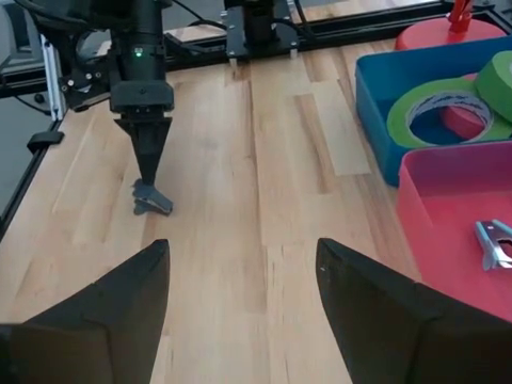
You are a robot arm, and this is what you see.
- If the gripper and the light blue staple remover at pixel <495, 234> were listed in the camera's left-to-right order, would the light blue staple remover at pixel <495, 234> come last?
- yes
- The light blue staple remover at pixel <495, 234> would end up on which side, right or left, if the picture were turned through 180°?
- left
